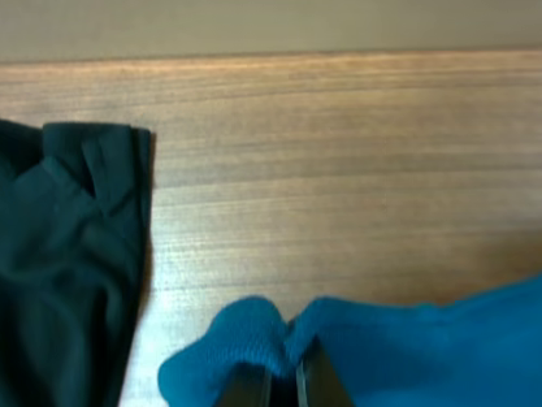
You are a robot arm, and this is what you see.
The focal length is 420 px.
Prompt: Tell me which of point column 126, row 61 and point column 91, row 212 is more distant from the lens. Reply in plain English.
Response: As for point column 126, row 61 and point column 91, row 212, the farther away is point column 126, row 61.

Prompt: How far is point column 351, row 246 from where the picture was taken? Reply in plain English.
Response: As far as I can tell, point column 351, row 246 is 28.3 cm from the camera.

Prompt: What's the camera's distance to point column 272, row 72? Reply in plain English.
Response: The camera depth at point column 272, row 72 is 31.8 cm.

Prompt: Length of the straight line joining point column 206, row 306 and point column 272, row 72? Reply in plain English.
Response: The vector from point column 206, row 306 to point column 272, row 72 has a length of 17.7 cm.

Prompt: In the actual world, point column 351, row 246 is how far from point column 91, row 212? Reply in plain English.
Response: The distance from point column 351, row 246 to point column 91, row 212 is 17.3 cm.

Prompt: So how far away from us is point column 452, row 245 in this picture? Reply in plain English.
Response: From the lens, point column 452, row 245 is about 27.6 cm away.

